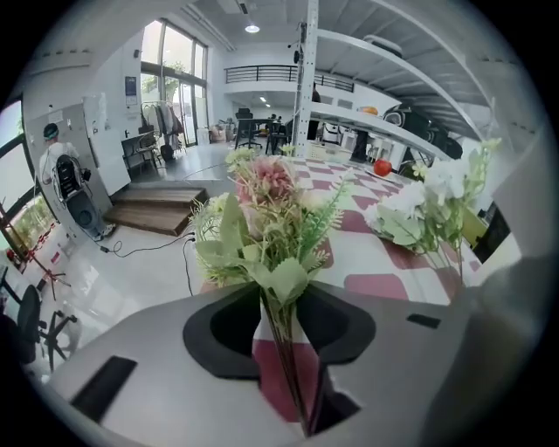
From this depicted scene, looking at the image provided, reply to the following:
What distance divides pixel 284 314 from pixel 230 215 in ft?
0.297

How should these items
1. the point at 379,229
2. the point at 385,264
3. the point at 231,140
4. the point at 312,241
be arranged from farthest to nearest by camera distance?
the point at 231,140 > the point at 379,229 > the point at 385,264 > the point at 312,241

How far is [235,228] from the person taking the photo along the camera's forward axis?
4.27 inches

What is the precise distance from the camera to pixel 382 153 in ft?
10.015

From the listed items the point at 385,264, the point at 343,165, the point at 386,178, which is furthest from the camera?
the point at 343,165

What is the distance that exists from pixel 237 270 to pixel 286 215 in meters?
0.061

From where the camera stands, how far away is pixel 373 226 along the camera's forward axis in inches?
7.45

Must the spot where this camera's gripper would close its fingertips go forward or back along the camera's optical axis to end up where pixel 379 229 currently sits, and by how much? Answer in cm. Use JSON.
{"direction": "forward", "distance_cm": 6.6}

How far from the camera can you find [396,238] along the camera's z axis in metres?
0.141

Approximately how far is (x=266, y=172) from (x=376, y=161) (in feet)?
1.920

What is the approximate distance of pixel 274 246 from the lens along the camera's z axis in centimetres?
9.8

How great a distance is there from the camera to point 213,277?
10.7 cm

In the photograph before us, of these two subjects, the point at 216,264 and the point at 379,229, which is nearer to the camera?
the point at 216,264

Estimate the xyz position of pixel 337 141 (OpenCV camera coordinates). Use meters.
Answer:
(2.570, -3.335, 4.932)

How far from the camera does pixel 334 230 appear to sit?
18.8 cm

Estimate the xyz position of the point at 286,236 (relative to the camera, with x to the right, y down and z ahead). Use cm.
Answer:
(0.6, 1.3, 10.0)

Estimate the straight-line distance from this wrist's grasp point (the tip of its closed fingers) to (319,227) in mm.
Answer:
53

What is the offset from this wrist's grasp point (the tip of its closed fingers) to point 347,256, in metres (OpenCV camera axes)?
(0.079, -0.006, 0.041)

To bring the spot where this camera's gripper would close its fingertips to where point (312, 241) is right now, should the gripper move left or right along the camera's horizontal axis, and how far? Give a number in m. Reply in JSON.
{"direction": "right", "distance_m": 0.019}

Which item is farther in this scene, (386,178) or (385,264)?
(386,178)

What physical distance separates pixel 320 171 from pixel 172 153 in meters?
3.893

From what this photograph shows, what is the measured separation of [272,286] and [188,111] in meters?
5.466

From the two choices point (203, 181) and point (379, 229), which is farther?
point (203, 181)

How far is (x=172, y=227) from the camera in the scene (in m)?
1.070

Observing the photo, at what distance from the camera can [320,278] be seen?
129 millimetres

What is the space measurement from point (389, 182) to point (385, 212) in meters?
0.431

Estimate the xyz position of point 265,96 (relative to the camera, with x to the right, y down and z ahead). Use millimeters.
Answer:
(-560, -5328, 4473)
